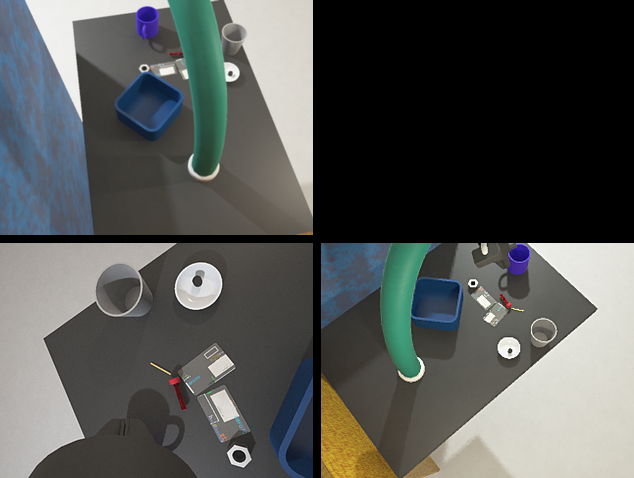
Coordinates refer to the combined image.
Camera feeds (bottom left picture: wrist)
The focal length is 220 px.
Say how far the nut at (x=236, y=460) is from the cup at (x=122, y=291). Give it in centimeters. Around 35.5 cm.
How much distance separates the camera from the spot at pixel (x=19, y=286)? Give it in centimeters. Roughly 172.6 cm from the viewpoint.
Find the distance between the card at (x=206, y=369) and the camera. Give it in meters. About 0.389 m.
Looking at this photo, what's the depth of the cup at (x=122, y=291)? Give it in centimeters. Somewhere near 41.5 cm.
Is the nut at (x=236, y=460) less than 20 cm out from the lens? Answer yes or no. No.
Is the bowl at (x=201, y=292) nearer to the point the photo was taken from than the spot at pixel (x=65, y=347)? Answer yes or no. Yes.
